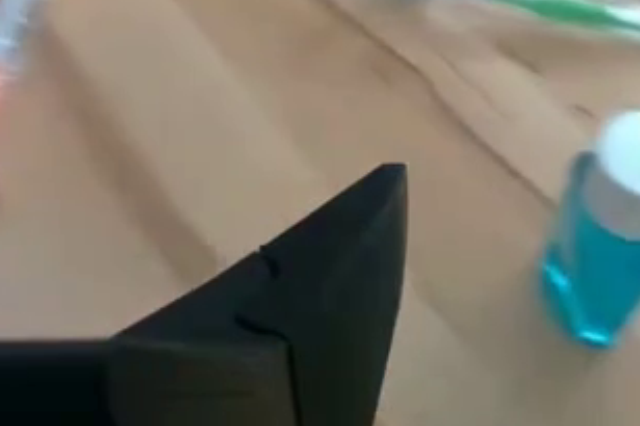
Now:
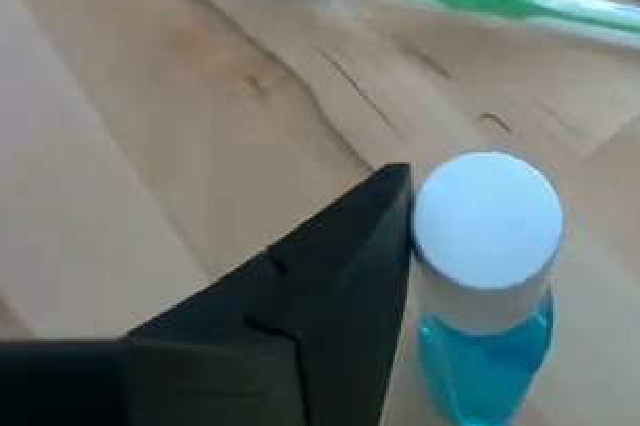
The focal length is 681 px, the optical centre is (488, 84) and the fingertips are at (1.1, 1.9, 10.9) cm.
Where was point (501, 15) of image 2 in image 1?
[586, 25]
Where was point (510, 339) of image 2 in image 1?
out of view
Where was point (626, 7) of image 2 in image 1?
out of view
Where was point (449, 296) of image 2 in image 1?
[614, 198]
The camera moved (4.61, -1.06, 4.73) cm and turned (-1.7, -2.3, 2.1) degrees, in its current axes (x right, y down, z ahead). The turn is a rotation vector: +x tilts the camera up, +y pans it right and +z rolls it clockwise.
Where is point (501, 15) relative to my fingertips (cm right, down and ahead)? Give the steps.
Same point in image 1: (586, 25)
Lens distortion: small
Corrected for the turn = (586, 25) rotated by (1.7, 2.3, -2.1) degrees = (612, 0)
Parallax in x = 612 - 501 = 111 px
Pixels from centre = 612 - 488 = 124 px
Depth = (focal length × move right - pixels from centre × move ahead) / parallax = (681 × 4.61 - 124 × 4.73) / 111 = (3139.41 - 586.52) / 111 = 2552.89 / 111 = 23.0 cm
Right of the camera = (x - centre x) × depth / focal length = (501 - 488) × 23.0 / 681 = 0.4 cm
Down from the camera = (y - centre y) × depth / focal length = (15 - 84) × 23.0 / 681 = -2.3 cm
From the fingertips = (right, down, depth) - fingertips = (0.4, -2.3, 23.0) - (1.1, 1.9, 10.9) = (-0.7, -4.2, 12.1) cm
Between the fingers? no
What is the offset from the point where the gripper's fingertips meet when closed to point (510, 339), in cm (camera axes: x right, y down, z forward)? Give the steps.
Same point in image 1: out of view, so can't triangulate
Depth ≈ 11.9 cm
Right of the camera = (x - centre x) × depth / focal length = (510 - 488) × 11.9 / 681 = 0.4 cm
Down from the camera = (y - centre y) × depth / focal length = (339 - 84) × 11.9 / 681 = 4.5 cm
From the fingertips = (right, down, depth) - fingertips = (0.4, 4.5, 11.9) - (1.1, 1.9, 10.9) = (-0.7, 2.6, 1.0) cm
Between the fingers? no
